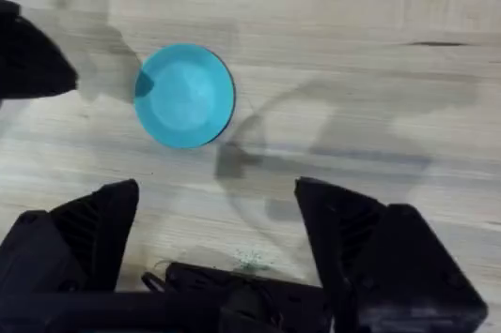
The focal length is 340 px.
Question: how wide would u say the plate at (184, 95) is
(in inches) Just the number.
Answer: 4.6

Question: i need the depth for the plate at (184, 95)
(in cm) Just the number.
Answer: 38.5

